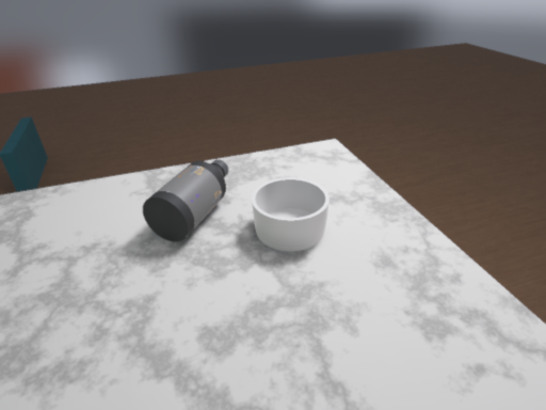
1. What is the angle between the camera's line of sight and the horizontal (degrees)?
34
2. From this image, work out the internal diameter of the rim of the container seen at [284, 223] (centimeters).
9.0
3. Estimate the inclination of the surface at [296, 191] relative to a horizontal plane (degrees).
88
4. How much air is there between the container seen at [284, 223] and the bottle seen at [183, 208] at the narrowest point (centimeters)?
5.6
